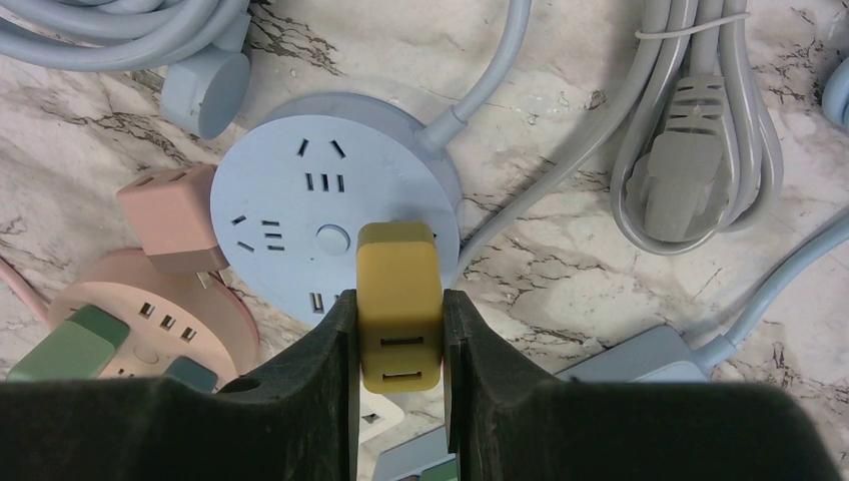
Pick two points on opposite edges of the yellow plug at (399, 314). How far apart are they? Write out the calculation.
Real span ≈ 5.6 cm
Opposite edges: (399, 222), (399, 391)
Span in the image = 391 - 222 = 169 px
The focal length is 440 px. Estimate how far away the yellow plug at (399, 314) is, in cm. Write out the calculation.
Distance = focal length × real span / span in the image = 440 × 5.6 / 169 = 14.6 cm
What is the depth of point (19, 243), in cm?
24.7
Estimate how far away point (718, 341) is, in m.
0.21
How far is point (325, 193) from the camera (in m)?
0.17
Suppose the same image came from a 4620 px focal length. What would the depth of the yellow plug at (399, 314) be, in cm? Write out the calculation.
Distance = focal length × real span / span in the image = 4620 × 5.6 / 169 = 153.1 cm
